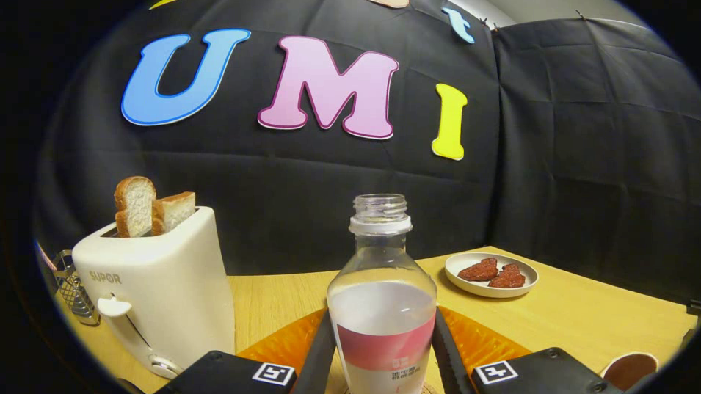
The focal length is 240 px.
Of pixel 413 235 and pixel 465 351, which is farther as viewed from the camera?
pixel 413 235

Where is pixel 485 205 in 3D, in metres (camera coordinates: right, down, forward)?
(0.534, 0.031, 0.850)

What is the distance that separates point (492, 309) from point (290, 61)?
681 mm

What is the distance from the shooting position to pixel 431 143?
0.670m

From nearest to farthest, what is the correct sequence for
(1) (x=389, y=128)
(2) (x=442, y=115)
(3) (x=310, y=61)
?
(3) (x=310, y=61) → (1) (x=389, y=128) → (2) (x=442, y=115)

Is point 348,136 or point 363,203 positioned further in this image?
point 348,136

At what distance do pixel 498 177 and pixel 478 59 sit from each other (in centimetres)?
63.6

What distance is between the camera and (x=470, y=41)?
76.0cm

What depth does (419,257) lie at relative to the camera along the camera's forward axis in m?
0.690

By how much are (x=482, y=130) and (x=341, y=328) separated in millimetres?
941

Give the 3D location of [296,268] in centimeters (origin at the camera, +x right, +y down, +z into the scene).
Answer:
(-12.5, 18.2, 51.2)

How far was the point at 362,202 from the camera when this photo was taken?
0.117 metres

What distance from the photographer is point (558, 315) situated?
8.70 inches

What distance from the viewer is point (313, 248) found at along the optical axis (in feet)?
1.728

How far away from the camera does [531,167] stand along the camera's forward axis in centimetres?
78.9

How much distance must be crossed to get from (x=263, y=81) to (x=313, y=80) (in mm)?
113

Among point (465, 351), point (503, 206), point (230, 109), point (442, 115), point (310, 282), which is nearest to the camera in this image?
point (465, 351)

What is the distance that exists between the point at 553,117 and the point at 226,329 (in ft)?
4.012

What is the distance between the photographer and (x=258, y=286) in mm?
321

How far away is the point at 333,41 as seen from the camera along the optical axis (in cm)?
49.2

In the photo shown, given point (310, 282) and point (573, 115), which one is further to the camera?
point (573, 115)

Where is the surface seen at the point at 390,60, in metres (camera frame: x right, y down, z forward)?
(0.092, -0.446, 0.572)

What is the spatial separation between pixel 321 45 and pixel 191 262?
1.918 feet
